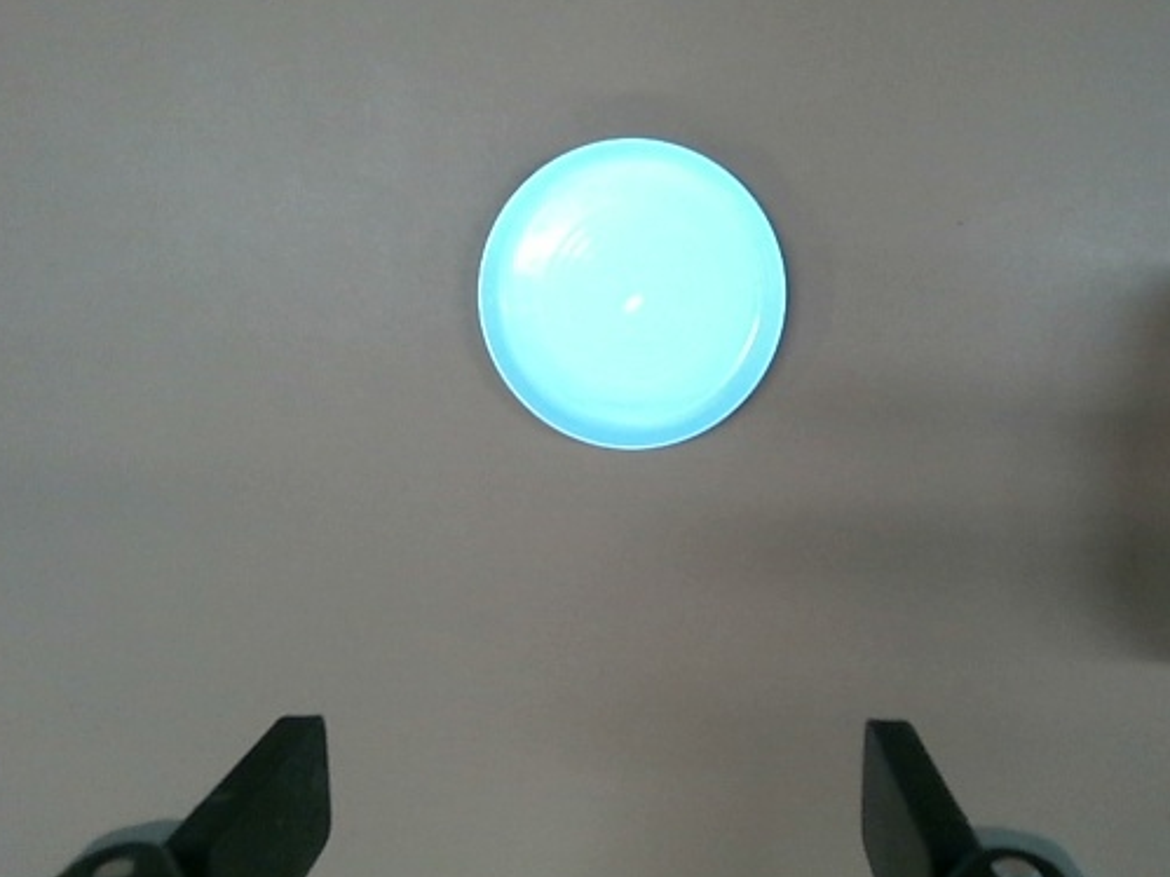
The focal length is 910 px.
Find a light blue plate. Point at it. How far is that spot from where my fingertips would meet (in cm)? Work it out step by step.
Where the fingertips would meet: pixel (595, 771), depth ≈ 16.4 cm
Light blue plate: pixel (631, 275), depth ≈ 55.6 cm
Ahead = object depth - fingertip depth = 55.6 - 16.4 = 39.2 cm
Right of the fingertips ≈ -0.2 cm
Down from the fingertips ≈ -15.5 cm
Distance = √(ahead² + right² + down²) = √(39.2² + (-0.2)² + (-15.5)²) = 42.2 cm
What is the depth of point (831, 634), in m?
0.594
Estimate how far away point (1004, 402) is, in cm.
57.1
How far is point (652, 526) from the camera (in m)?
0.585
